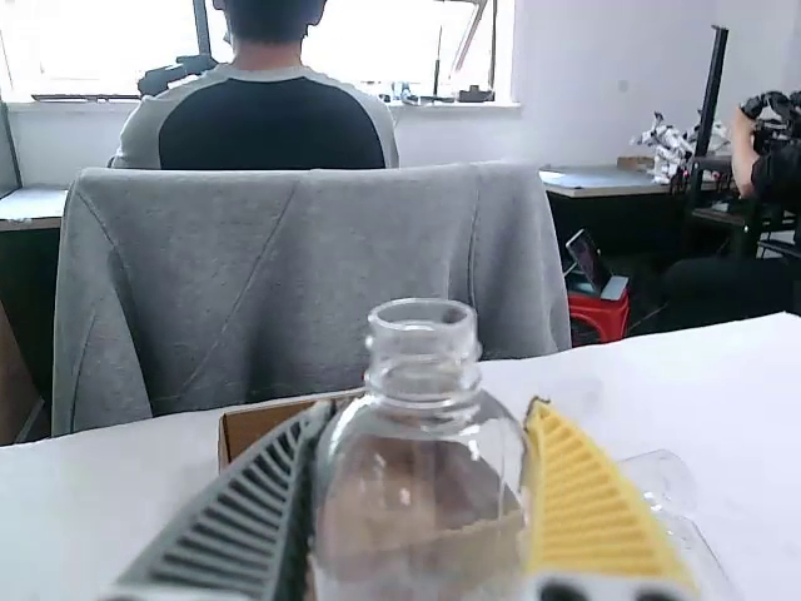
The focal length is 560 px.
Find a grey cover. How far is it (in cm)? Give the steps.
Location: (215, 288)
Edge pixels: (56, 305), (552, 226)
Size in pixels = √((552 - 56)² + (305 - 226)²) = 502 px
Real size ≈ 49.4 cm
Distance = focal length · real size / size in pixels = 560 · 49.4 / 502 = 55.1 cm
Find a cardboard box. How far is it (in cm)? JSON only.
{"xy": [243, 426], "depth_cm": 40.2}
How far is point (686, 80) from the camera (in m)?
2.644
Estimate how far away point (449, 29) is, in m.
2.391
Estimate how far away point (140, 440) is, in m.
0.468
